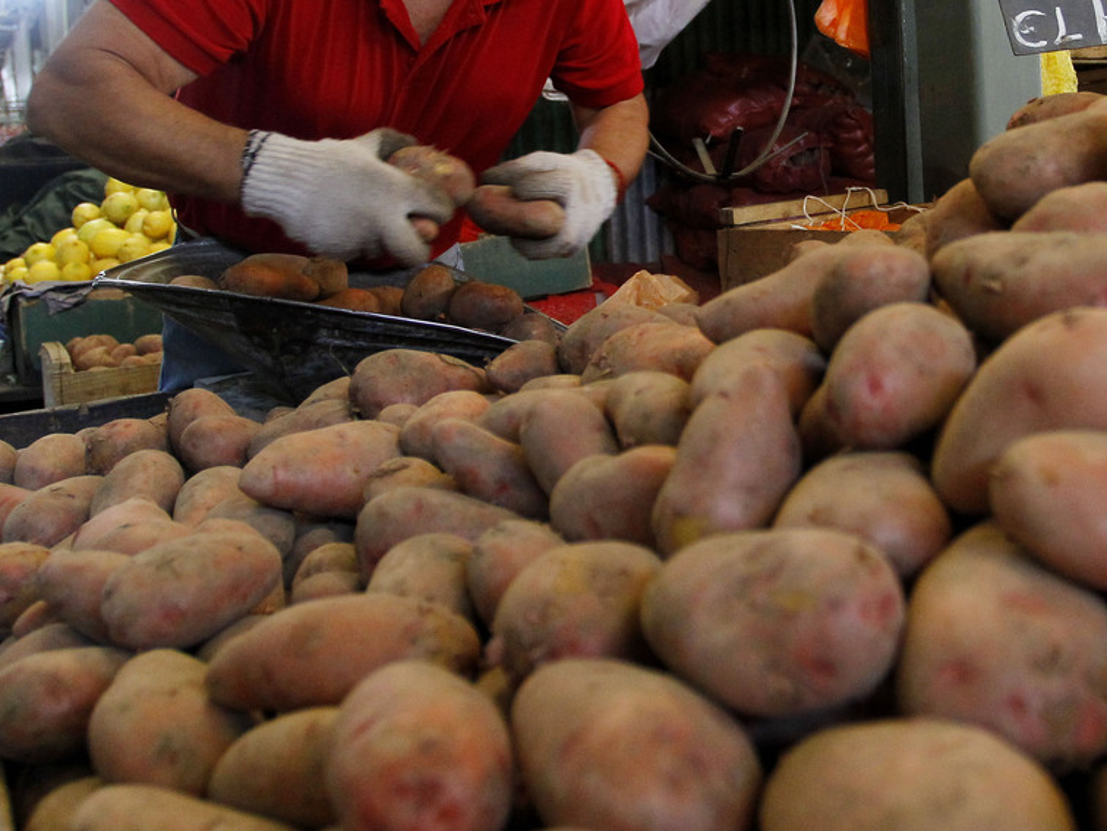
deeper of the pile of lemon at (98, 238) and the point at (176, 13) = pile of lemon at (98, 238)
estimated depth of the point at (201, 8) (metres) = 1.83
the point at (993, 648) camera distance (metres) = 1.02
